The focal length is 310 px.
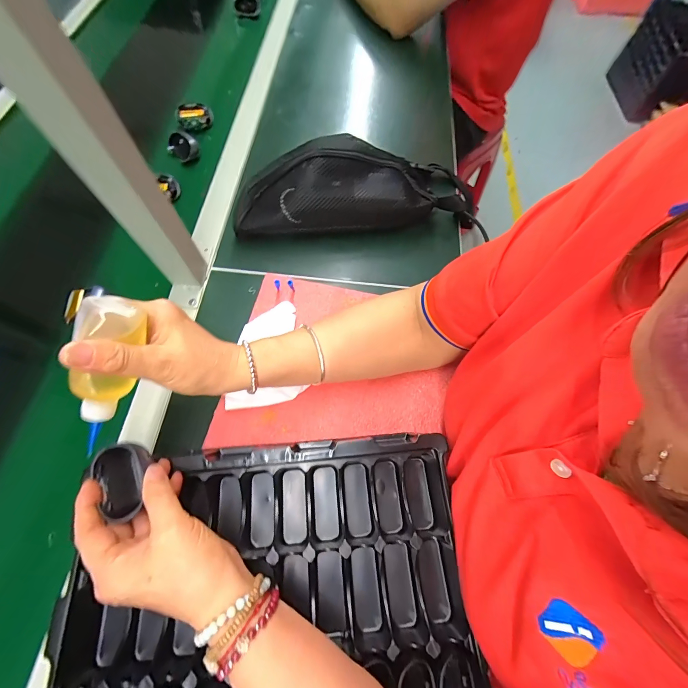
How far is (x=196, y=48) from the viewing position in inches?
36.74

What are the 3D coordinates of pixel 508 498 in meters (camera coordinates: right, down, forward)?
(0.117, 0.109, 0.222)

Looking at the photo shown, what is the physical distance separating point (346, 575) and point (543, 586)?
0.545 ft

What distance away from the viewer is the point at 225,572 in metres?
0.219

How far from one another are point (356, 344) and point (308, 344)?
4.6 cm

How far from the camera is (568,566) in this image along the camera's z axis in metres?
0.175

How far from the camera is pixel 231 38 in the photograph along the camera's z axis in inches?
36.37

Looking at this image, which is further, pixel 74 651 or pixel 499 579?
pixel 74 651

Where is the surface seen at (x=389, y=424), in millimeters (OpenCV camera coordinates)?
(50, 89, 344)

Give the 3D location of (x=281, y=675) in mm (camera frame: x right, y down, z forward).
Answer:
(-40, 210, 198)

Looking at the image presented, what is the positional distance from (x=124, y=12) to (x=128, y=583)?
1.332 meters

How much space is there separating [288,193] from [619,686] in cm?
47.2

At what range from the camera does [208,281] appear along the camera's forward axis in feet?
1.356

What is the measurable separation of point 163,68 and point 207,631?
1472 mm

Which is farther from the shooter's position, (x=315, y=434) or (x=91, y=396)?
(x=315, y=434)

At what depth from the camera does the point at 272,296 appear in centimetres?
39.1

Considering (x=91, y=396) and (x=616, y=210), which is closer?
(x=616, y=210)

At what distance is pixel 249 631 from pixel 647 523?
23.3 centimetres

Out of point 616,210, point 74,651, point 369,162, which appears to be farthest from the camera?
point 369,162

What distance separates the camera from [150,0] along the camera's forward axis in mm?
804

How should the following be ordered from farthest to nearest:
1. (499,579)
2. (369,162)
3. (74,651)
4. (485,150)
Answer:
(485,150) → (369,162) → (74,651) → (499,579)

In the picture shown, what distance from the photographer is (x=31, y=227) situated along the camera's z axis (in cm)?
60.9

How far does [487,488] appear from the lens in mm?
238
